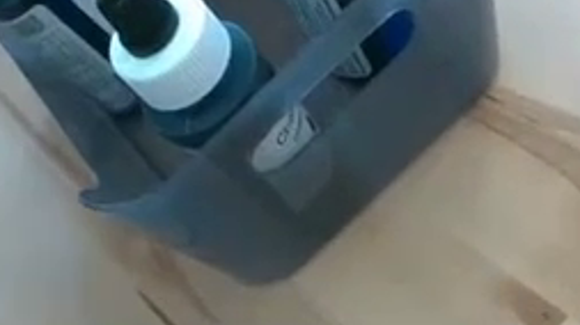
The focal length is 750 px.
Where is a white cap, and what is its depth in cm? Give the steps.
Pixel: (173, 78)
Opposite edges: (134, 90), (212, 13)
Apparent size = sqrt((212 - 134)^2 + (90 - 13)^2) = 110 px
Real size: about 2.6 cm
Distance from the camera = focal length * real size / apparent size = 750 * 2.6 / 110 = 17.7 cm
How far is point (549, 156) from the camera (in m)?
0.228
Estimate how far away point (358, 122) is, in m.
0.213
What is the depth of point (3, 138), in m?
0.357
